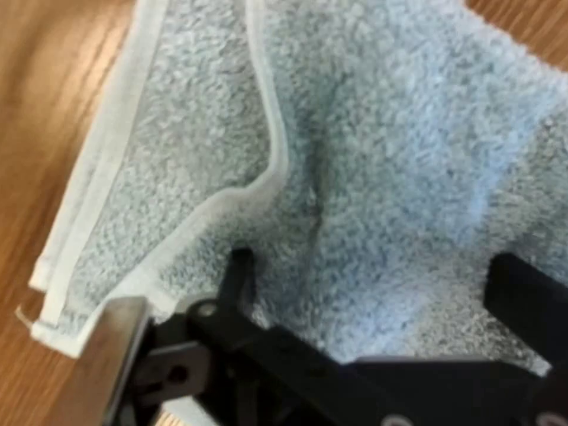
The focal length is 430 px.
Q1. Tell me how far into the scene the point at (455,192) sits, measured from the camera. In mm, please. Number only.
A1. 141

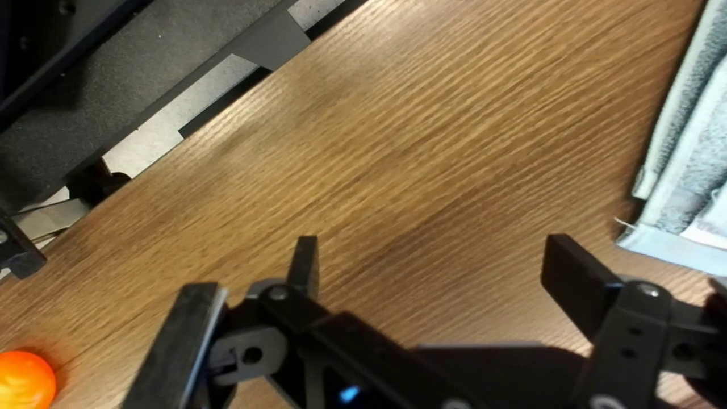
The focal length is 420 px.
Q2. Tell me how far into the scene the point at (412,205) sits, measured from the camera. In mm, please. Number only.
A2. 223

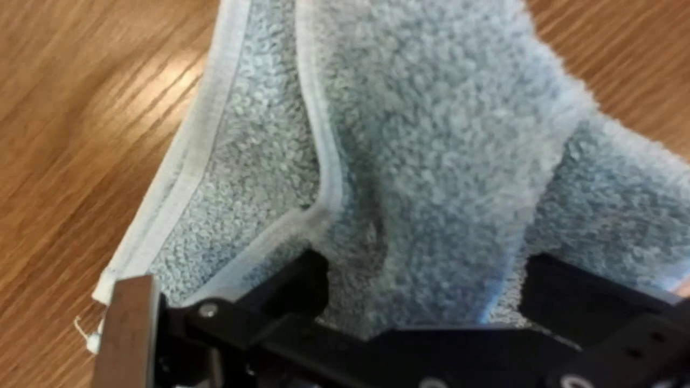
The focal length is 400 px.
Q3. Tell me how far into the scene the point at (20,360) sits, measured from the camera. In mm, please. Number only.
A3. 172

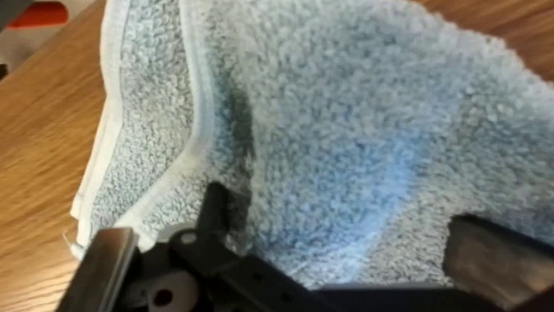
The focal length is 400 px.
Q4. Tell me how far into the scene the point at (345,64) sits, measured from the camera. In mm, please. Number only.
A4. 126

